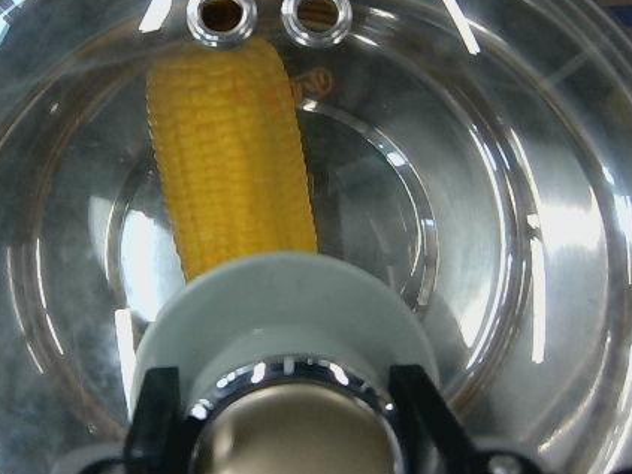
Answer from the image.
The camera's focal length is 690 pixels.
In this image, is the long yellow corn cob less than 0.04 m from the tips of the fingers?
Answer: nope
